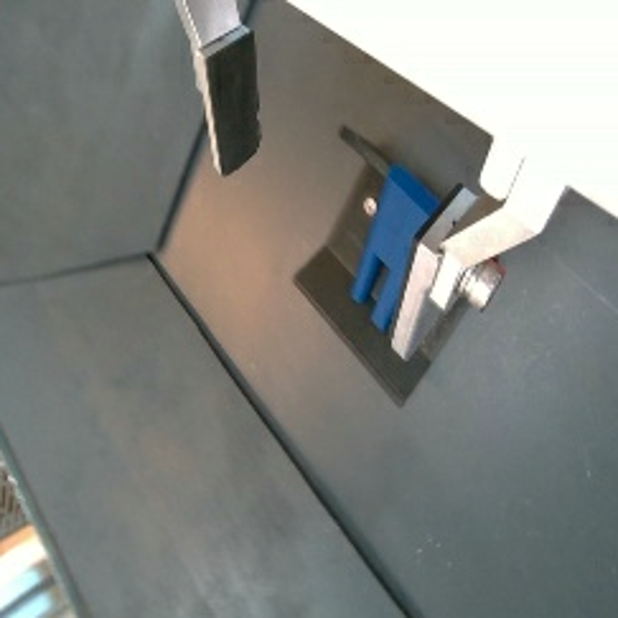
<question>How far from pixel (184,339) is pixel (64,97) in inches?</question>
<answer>8.5</answer>
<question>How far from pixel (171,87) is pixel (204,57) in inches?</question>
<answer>11.7</answer>
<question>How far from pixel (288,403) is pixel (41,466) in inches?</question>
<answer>9.7</answer>
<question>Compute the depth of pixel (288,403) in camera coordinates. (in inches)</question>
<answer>15.7</answer>
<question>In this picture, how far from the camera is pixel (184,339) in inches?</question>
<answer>17.0</answer>
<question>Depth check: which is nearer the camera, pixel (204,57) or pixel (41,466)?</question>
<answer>pixel (204,57)</answer>
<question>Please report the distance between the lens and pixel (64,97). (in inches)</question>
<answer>15.0</answer>
